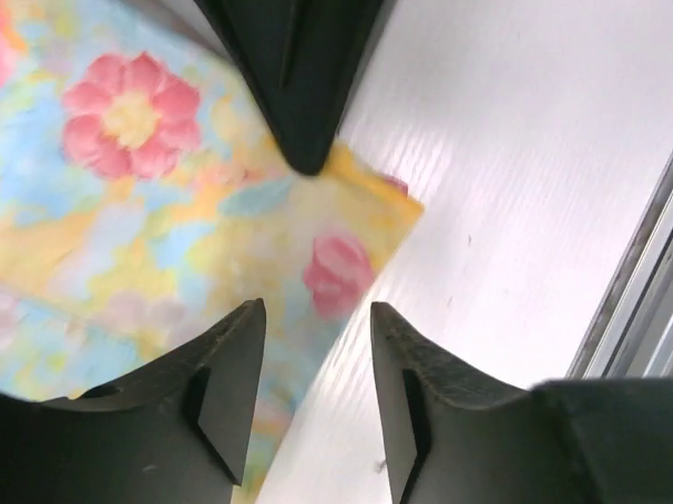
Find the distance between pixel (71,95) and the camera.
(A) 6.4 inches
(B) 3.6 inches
(A)
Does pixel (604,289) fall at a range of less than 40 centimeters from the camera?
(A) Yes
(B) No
(A)
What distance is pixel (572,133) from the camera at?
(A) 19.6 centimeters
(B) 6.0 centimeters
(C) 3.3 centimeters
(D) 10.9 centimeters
(A)
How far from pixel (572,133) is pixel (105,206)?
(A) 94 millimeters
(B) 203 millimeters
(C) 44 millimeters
(B)
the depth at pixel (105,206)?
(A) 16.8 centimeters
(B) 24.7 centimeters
(A)
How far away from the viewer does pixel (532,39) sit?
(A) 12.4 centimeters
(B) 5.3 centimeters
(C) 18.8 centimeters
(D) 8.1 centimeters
(C)
